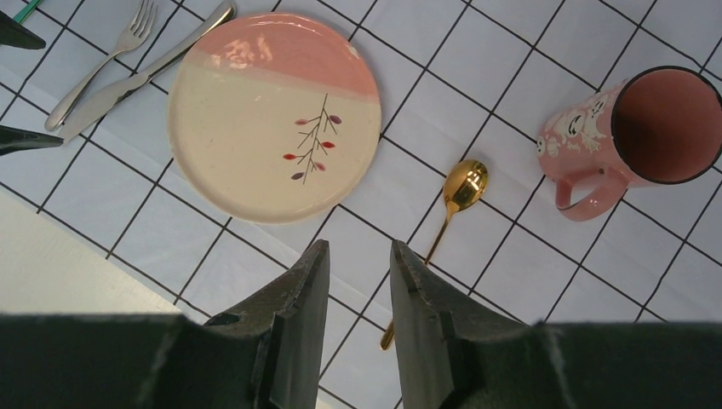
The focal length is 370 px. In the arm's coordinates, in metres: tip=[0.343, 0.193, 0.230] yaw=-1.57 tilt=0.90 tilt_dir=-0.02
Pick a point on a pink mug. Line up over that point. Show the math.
Pink mug: pixel (635, 138)
Spot straight below the gripper: (358, 222)
Gap right in the picture ~ 0.248 m
Gap up in the picture ~ 0.076 m
Picture right, in the arm's axes = (cos(yaw), sin(yaw)) = (cos(-1.57), sin(-1.57)) = (0.001, -1.000)
Picture up, in the arm's axes = (-sin(yaw), cos(yaw)) = (1.000, 0.001)
Move = gap right * picture right + gap up * picture up = 0.248 * (0.001, -1.000) + 0.076 * (1.000, 0.001) = (0.076, -0.248) m
New position = tip + move = (0.343, 0.193) + (0.076, -0.248) = (0.419, -0.055) m
Distance to move = sqrt(0.076**2 + (-0.248)**2) = 0.259 m
Lined up already (within 0.02 m)? 0.259 >= 0.02, so no
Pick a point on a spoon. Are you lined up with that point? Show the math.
Spoon: pixel (467, 179)
Spot straight below the gripper: (358, 222)
Gap right in the picture ~ 0.106 m
Gap up in the picture ~ 0.041 m
Picture right, in the arm's axes = (cos(yaw), sin(yaw)) = (cos(-1.57), sin(-1.57)) = (0.001, -1.000)
Picture up, in the arm's axes = (-sin(yaw), cos(yaw)) = (1.000, 0.001)
Move = gap right * picture right + gap up * picture up = 0.106 * (0.001, -1.000) + 0.041 * (1.000, 0.001) = (0.041, -0.106) m
New position = tip + move = (0.343, 0.193) + (0.041, -0.106) = (0.384, 0.087) m
Distance to move = sqrt(0.041**2 + (-0.106)**2) = 0.114 m
Lined up (within 0.02 m)? 0.114 >= 0.02, so no
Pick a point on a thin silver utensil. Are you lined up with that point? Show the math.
Thin silver utensil: pixel (136, 31)
Spot straight below the gripper: (358, 222)
Gap right in the picture ~ -0.225 m
Gap up in the picture ~ 0.194 m
Picture right, in the arm's axes = (cos(yaw), sin(yaw)) = (cos(-1.57), sin(-1.57)) = (0.001, -1.000)
Picture up, in the arm's axes = (-sin(yaw), cos(yaw)) = (1.000, 0.001)
Move = gap right * picture right + gap up * picture up = -0.225 * (0.001, -1.000) + 0.194 * (1.000, 0.001) = (0.194, 0.225) m
New position = tip + move = (0.343, 0.193) + (0.194, 0.225) = (0.537, 0.418) m
Distance to move = sqrt(0.194**2 + 0.225**2) = 0.297 m
Lined up (within 0.02 m)? 0.297 >= 0.02, so no
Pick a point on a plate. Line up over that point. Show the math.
Plate: pixel (274, 108)
Spot straight below the gripper: (358, 222)
Gap right in the picture ~ -0.083 m
Gap up in the picture ~ 0.113 m
Picture right, in the arm's axes = (cos(yaw), sin(yaw)) = (cos(-1.57), sin(-1.57)) = (0.001, -1.000)
Picture up, in the arm's axes = (-sin(yaw), cos(yaw)) = (1.000, 0.001)
Move = gap right * picture right + gap up * picture up = -0.083 * (0.001, -1.000) + 0.113 * (1.000, 0.001) = (0.113, 0.083) m
New position = tip + move = (0.343, 0.193) + (0.113, 0.083) = (0.456, 0.276) m
Distance to move = sqrt(0.113**2 + 0.083**2) = 0.140 m
Lined up already (within 0.02 m)? 0.140 >= 0.02, so no
